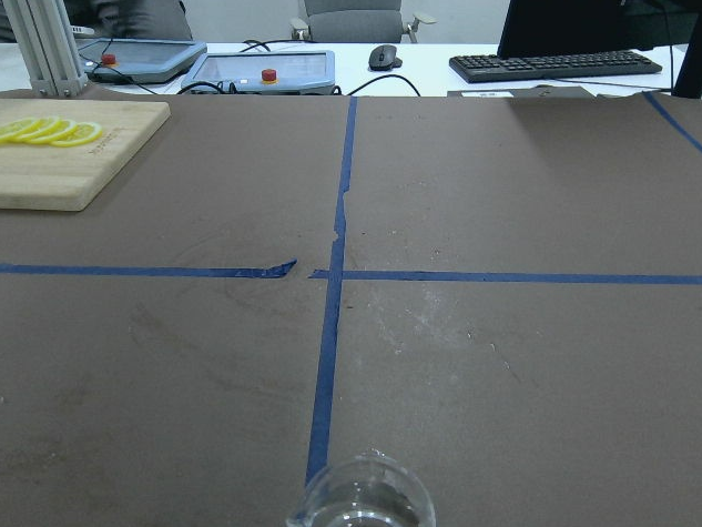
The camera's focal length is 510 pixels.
Question: Depth estimate for pixel 589,80, please. Tell me briefly.
Answer: About 1.074 m from the camera.

Question: Pixel 194,225 and pixel 689,485: which one is nearer to the camera? Answer in a sentence.
Answer: The nearer one is pixel 689,485.

Question: Estimate how far from the lens pixel 627,77 is. Answer in a sentence.
Answer: The depth is 1.098 m.

Question: Depth estimate for pixel 537,77, please. Tell me briefly.
Answer: Depth: 1.087 m.

Question: How far does pixel 689,485 sit from pixel 81,179? Answer in a sentence.
Answer: I get 0.519 m.

Question: Pixel 81,179 — depth? Answer in a sentence.
Answer: Pixel 81,179 sits about 0.484 m away.

